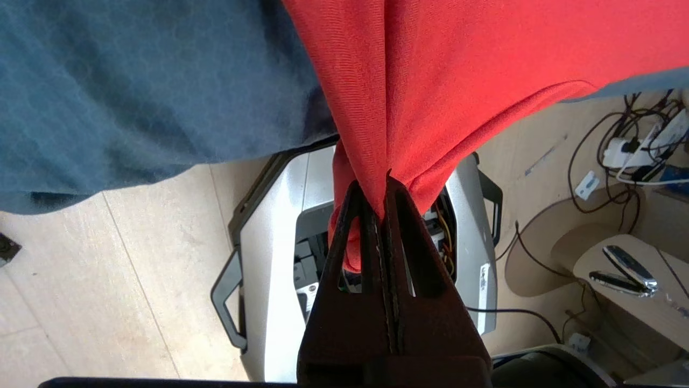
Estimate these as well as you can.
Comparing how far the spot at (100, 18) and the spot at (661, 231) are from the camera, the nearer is the spot at (100, 18).
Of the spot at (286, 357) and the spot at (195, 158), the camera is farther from the spot at (286, 357).
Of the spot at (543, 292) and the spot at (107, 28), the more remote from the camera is the spot at (543, 292).
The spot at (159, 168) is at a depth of 7.1 inches.
